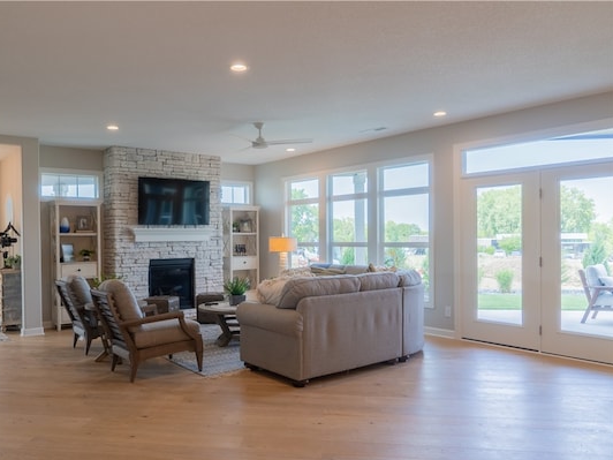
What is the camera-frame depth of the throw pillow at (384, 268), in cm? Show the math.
Edges: (368, 267), (397, 268)
Physical size parallel to the image plane ~ 36.2 cm
Size in the image = sqrt((397 - 368)**2 + (268 - 267)**2) = 29 px
Focal length ~ 450 px
Distance = focal length * physical size / size in the image = 450 * 36.2 / 29 = 561.7 cm
